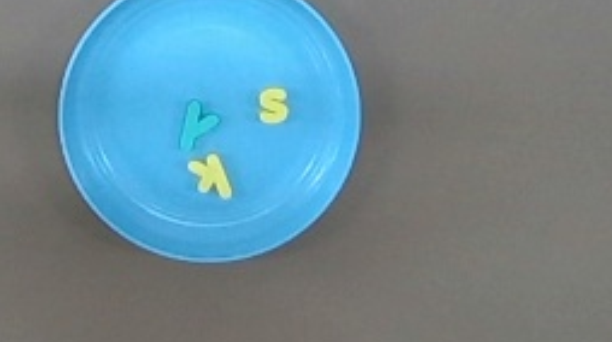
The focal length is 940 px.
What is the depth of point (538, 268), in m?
0.659
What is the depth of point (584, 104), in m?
0.637
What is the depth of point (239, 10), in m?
0.617
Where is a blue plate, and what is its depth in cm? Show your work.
Position in the image: (213, 90)
Edge pixels: (59, 115), (360, 115)
Size in the image = 360 - 59 = 301 px
True size ≈ 19.7 cm
Distance = focal length · true size / size in the image = 940 · 19.7 / 301 = 61.5 cm
